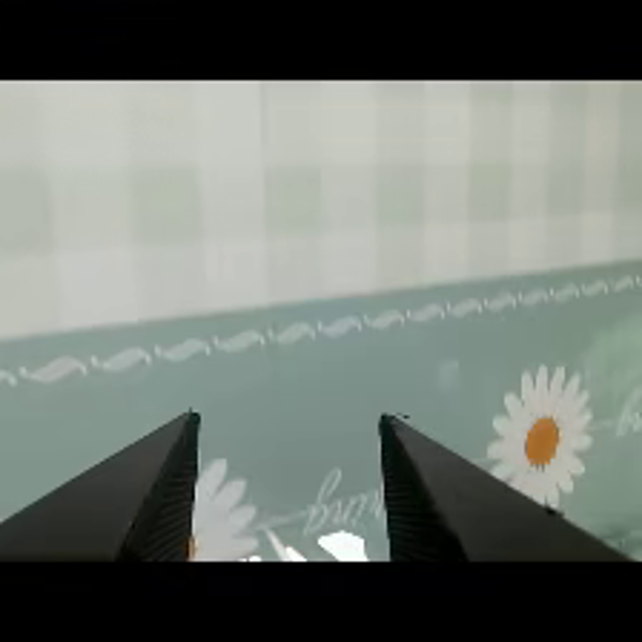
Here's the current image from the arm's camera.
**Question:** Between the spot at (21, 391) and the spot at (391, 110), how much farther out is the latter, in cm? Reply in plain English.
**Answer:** My estimate is 8.2 cm.

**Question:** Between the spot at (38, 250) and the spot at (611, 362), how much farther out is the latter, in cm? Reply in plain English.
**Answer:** My estimate is 24.3 cm.

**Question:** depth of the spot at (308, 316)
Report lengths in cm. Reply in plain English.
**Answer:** Maybe 41.3 cm.

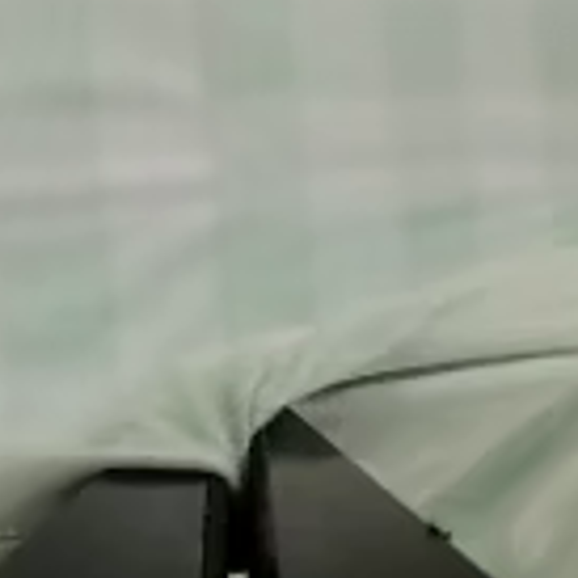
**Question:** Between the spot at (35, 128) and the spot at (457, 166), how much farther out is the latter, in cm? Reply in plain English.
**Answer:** My estimate is 8.1 cm.

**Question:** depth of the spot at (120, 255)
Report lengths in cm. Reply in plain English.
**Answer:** Maybe 32.2 cm.

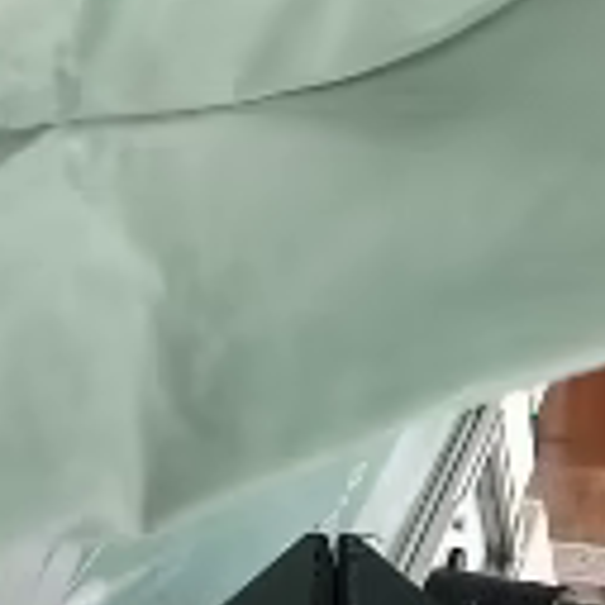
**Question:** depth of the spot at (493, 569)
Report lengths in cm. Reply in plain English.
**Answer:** Maybe 73.0 cm.

